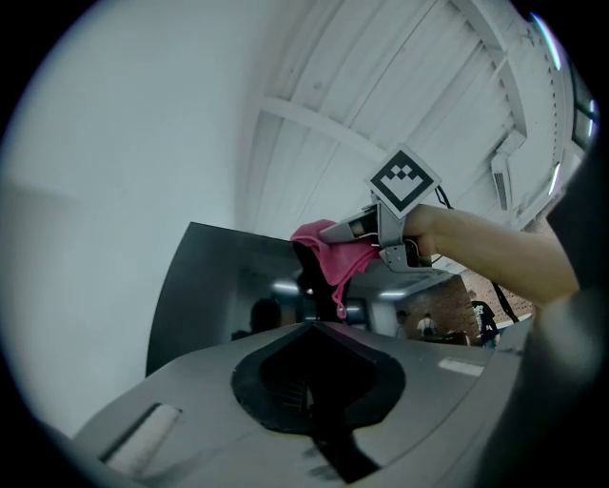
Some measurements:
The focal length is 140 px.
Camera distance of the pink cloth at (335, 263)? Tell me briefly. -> The distance between the lens and the pink cloth at (335, 263) is 8.8 in.
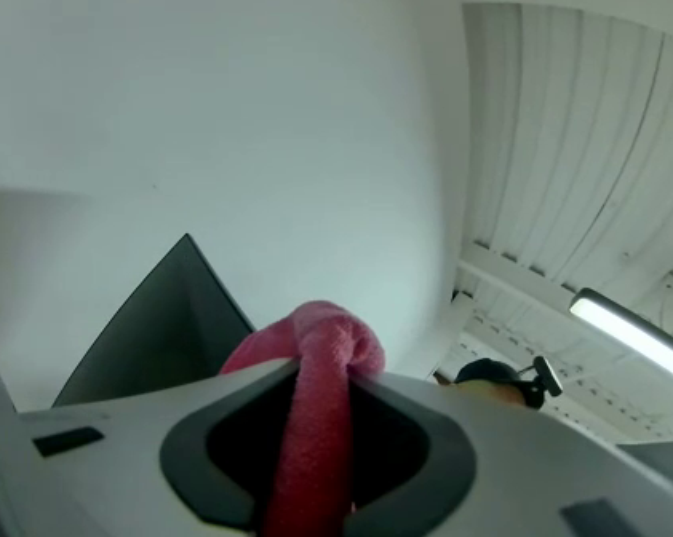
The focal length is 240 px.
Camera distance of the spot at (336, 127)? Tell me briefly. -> The distance between the lens and the spot at (336, 127) is 18.2 in.
